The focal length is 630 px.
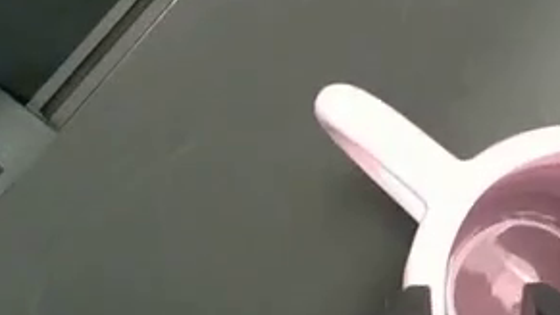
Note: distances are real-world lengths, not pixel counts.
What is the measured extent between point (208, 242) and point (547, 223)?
0.450 feet

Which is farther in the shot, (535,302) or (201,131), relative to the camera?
(201,131)

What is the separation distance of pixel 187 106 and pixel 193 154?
21mm

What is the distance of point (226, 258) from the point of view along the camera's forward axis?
266 millimetres

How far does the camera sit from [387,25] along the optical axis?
272 millimetres

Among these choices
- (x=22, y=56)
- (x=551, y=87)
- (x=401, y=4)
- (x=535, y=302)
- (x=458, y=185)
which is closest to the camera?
(x=535, y=302)

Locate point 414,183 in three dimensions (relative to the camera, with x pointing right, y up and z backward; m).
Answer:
(0.034, -0.006, -0.155)

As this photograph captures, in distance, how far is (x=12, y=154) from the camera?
29.4 centimetres

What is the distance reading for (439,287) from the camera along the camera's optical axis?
14.2cm

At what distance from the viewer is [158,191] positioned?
0.279 metres

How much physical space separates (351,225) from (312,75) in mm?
67

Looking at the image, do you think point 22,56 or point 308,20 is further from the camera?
point 22,56

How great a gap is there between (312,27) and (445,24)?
5.8 cm

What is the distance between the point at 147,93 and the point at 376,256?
121 mm

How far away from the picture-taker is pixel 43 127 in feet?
0.963

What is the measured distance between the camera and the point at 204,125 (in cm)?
28.0

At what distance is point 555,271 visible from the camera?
0.697 feet

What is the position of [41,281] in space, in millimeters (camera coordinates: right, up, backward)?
(-96, -52, -281)

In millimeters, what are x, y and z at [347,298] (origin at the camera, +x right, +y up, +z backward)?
(27, -57, -251)

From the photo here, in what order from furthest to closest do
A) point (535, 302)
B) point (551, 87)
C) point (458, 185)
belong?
point (551, 87) > point (458, 185) > point (535, 302)

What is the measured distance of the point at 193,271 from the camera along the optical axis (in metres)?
0.268

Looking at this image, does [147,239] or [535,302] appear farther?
[147,239]

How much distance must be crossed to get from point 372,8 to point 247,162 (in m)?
0.086
